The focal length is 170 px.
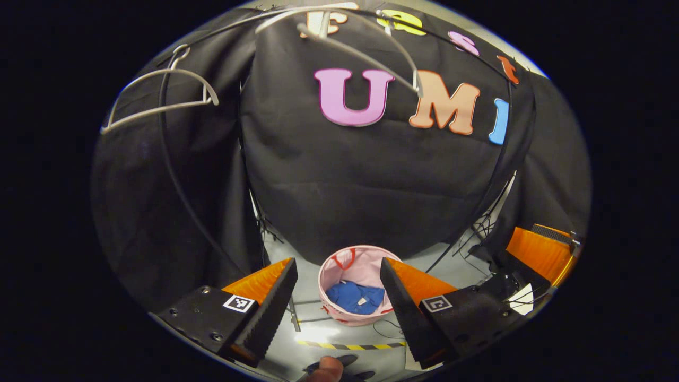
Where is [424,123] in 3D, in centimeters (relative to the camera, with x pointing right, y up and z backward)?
(33.5, 32.0, -56.1)

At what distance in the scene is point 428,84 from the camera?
44.4 centimetres

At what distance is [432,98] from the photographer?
0.482 metres

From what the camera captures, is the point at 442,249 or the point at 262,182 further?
the point at 442,249

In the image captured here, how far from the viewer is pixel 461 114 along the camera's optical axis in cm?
49.6

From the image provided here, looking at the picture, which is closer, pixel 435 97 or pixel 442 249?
pixel 435 97

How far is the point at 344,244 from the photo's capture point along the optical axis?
0.989 m

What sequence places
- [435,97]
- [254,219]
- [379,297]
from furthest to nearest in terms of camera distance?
[254,219] > [379,297] > [435,97]

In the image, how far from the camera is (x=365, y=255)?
0.741 meters

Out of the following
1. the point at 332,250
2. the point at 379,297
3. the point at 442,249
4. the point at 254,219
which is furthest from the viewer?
the point at 442,249

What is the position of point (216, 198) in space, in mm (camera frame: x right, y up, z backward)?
(-519, -19, -578)

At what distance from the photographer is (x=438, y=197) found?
0.748 metres

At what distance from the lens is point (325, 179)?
75.3 cm

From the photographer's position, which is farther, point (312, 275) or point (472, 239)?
point (472, 239)

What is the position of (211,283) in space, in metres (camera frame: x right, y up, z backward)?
(-0.635, -0.498, -0.540)

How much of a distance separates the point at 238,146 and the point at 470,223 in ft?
4.068

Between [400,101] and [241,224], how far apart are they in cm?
93.5

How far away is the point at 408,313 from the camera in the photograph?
0.248 feet

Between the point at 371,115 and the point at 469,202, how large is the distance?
0.685m

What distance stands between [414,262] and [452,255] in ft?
1.188

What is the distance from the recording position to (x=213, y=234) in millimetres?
578

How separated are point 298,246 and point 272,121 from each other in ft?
2.711

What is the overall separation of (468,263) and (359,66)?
1686 mm
